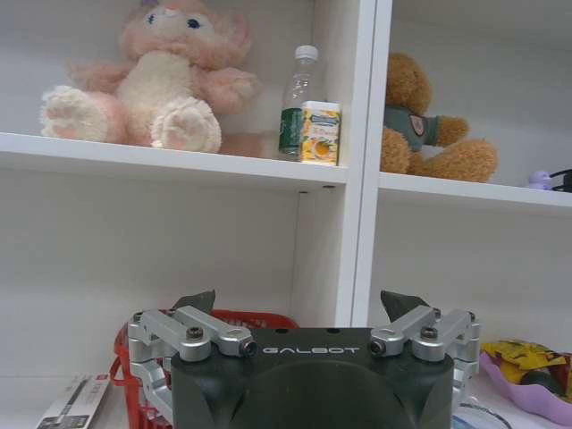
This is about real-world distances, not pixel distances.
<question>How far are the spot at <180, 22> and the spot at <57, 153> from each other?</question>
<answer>25.4 centimetres</answer>
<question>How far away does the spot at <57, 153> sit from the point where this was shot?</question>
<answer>33.1 centimetres</answer>
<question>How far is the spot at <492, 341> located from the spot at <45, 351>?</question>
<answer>81.3 centimetres</answer>
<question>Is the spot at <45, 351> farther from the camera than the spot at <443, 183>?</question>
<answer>yes</answer>
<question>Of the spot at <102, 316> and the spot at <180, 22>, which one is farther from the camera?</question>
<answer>the spot at <102, 316></answer>
